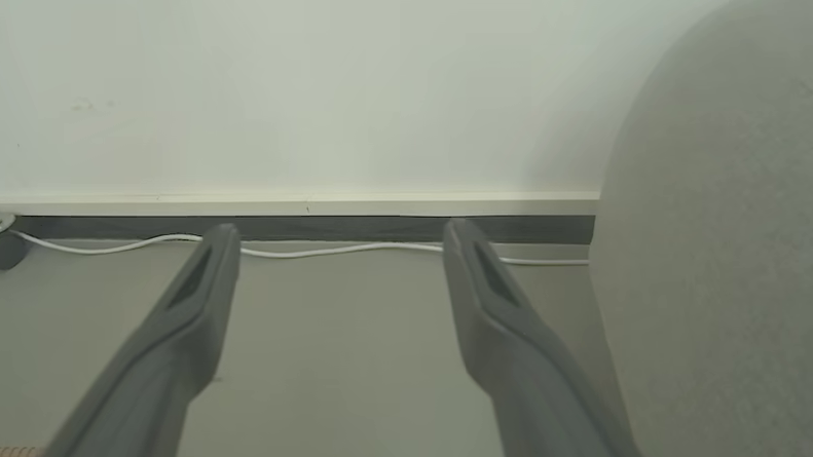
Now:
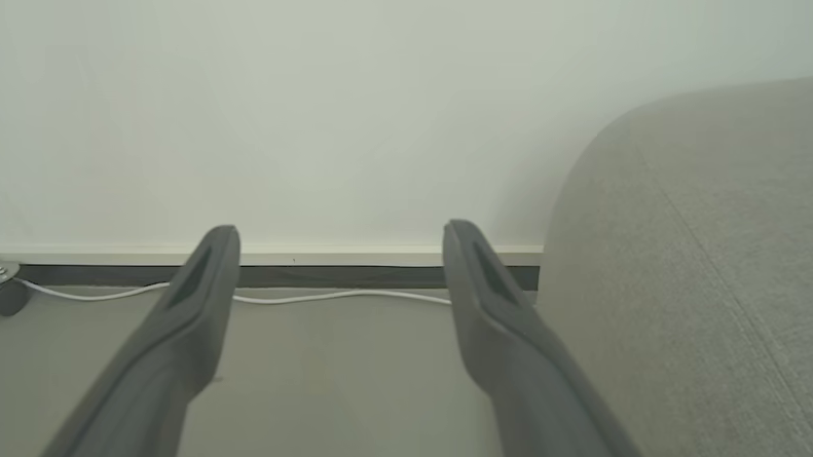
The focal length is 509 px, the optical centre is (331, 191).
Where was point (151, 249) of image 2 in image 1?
[155, 197]
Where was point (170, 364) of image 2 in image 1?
on the gripper
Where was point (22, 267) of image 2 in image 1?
[18, 218]
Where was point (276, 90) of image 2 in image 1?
[288, 8]
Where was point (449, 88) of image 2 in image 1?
[491, 0]
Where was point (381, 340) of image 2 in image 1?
[406, 297]
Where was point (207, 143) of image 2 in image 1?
[210, 74]
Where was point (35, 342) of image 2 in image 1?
[31, 297]
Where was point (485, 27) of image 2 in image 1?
out of view
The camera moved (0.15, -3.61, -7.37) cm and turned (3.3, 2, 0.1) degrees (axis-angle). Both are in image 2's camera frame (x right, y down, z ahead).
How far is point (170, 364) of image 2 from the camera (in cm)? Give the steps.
Match in image 1: it moves with the camera, so can't triangulate
Depth ~ 7.6 cm
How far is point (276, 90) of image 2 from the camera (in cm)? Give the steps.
Match in image 1: (288, 8)
Lens distortion: small
With the camera's turn undone = (288, 8) rotated by (-3.3, -2, -0.1) degrees = (271, 40)
Parallax in y = 40 - 90 = -50 px
Pixels from centre = 40 - 191 = -151 px
Depth = (focal length * move down - pixels from centre * move ahead) / parallax = (509 * (-3.61) - (-151) * (-7.37)) / (-50) = (-1837.49 - 1112.87) / (-50) = -2950.36 / (-50) = 59.0 cm
